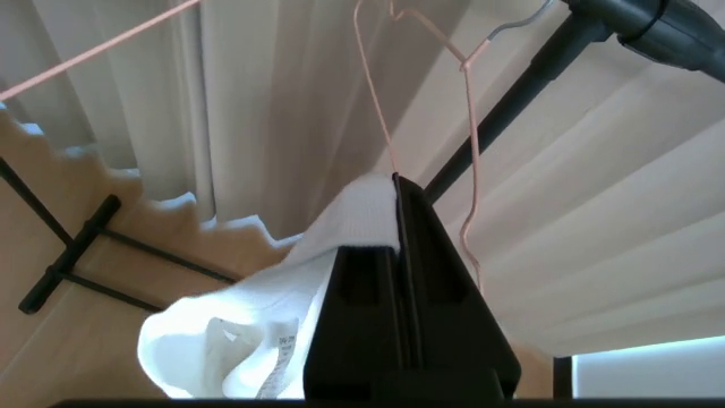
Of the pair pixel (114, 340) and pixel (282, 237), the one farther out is pixel (282, 237).
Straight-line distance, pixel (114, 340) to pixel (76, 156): 62 centimeters.
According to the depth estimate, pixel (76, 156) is 120 centimeters from the camera.
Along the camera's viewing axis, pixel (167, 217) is 121 centimeters out.
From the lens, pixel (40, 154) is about 116 centimeters away.
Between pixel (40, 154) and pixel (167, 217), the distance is 44 centimeters.
